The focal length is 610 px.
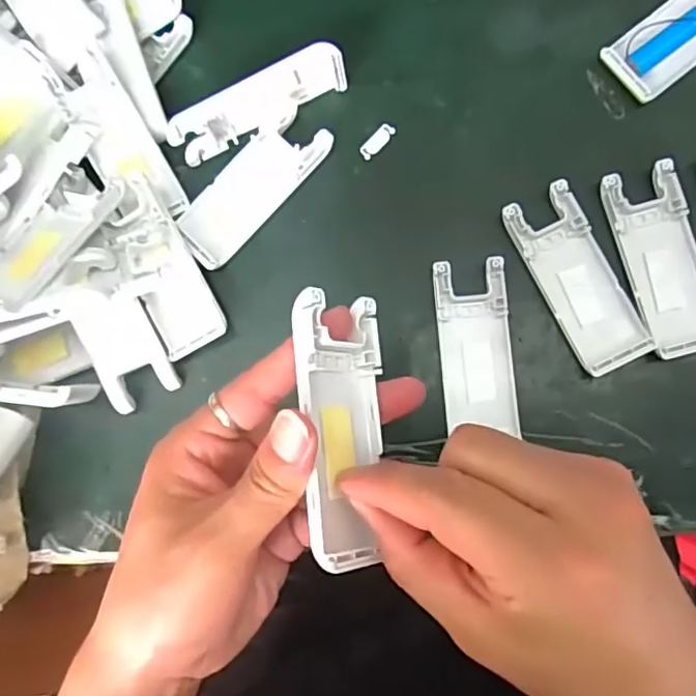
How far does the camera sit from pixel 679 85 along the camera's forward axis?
1.140ft

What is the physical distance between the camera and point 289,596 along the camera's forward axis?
0.468 m

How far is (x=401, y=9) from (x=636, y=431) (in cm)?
28.2

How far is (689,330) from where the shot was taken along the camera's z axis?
327 millimetres

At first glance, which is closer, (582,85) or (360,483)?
(360,483)

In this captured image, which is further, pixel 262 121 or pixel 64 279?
pixel 262 121

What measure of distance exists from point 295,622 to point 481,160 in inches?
13.71

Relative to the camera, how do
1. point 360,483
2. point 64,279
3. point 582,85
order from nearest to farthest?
point 360,483
point 64,279
point 582,85

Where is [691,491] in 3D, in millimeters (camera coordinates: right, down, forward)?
(184, 77, 325)

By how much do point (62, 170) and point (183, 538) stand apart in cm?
23.0

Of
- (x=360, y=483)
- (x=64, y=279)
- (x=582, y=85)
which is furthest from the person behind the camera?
(x=582, y=85)

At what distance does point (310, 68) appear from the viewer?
0.352 meters

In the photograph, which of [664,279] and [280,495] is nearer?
[280,495]

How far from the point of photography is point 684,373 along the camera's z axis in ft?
1.091

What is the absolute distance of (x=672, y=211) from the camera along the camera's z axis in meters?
0.335

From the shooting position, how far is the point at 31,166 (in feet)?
1.121

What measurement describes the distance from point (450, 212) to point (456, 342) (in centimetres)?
7.5

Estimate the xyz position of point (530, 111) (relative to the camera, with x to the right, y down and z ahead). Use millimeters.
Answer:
(106, -137, 351)

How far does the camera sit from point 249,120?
1.184ft

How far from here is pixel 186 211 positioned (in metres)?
0.357

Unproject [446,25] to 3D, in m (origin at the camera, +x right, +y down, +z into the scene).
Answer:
(0.059, -0.194, 0.364)

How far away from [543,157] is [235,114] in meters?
0.181

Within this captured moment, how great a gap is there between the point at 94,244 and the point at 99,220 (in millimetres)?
15
